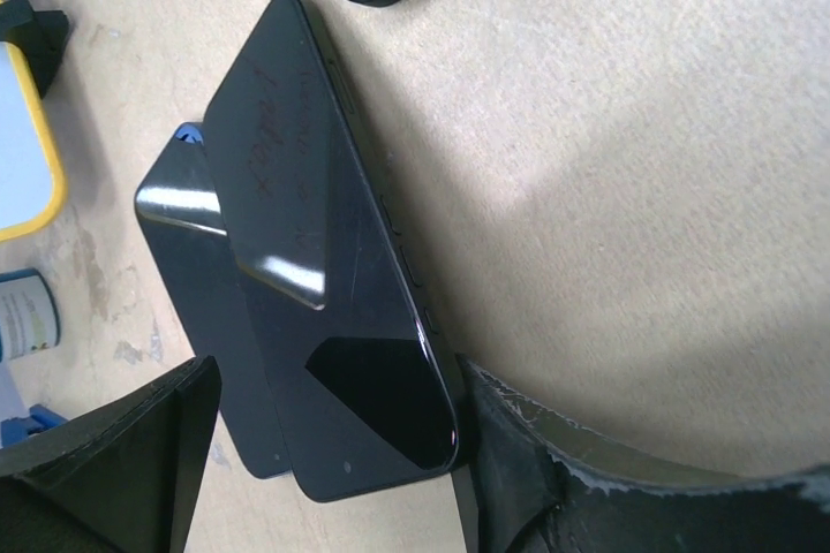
- L/R offset to the phone located at (361, 365): right by 9 millimeters
